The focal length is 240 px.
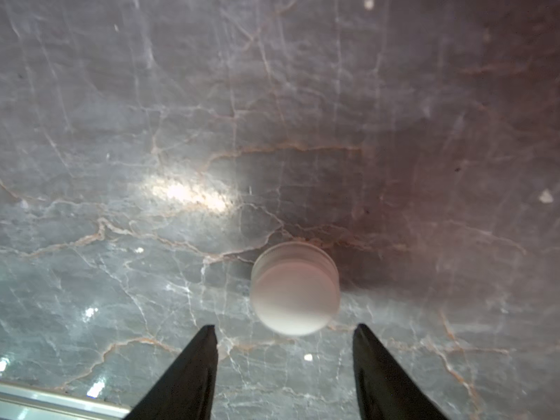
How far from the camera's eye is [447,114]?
8.1 centimetres

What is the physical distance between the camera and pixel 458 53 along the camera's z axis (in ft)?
0.24

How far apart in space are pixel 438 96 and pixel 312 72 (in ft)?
0.14

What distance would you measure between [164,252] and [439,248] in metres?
0.12

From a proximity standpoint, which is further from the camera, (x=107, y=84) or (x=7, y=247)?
(x=7, y=247)

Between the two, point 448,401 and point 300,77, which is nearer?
point 300,77

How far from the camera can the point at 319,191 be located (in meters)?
0.10

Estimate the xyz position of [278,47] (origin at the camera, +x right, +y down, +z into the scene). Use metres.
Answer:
(-0.001, -0.050, 0.076)

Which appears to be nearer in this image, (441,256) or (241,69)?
(241,69)

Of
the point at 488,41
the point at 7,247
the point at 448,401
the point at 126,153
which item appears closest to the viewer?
the point at 488,41

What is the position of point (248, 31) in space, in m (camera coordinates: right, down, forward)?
(-0.010, -0.054, 0.075)

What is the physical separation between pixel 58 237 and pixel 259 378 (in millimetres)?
125

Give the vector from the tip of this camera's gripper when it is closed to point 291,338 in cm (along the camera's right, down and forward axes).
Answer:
(0.4, 1.5, 3.1)

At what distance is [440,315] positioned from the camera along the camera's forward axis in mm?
115

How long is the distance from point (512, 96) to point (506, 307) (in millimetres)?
90

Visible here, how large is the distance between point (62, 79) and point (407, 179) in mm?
131

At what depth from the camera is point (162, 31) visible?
0.08 m

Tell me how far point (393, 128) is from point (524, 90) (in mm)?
43

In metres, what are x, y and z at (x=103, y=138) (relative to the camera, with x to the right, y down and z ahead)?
(-0.069, -0.026, 0.091)

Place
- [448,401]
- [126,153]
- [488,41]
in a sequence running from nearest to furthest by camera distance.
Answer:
1. [488,41]
2. [126,153]
3. [448,401]

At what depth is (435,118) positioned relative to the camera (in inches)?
3.23

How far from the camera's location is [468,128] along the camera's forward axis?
0.08m

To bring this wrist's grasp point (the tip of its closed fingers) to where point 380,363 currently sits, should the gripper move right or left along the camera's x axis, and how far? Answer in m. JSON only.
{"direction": "right", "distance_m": 0.029}

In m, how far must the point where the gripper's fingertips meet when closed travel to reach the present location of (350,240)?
0.05

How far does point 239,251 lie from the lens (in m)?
0.11

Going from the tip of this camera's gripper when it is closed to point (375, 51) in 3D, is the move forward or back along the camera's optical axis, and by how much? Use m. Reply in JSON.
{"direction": "back", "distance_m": 0.021}

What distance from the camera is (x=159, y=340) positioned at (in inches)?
5.23
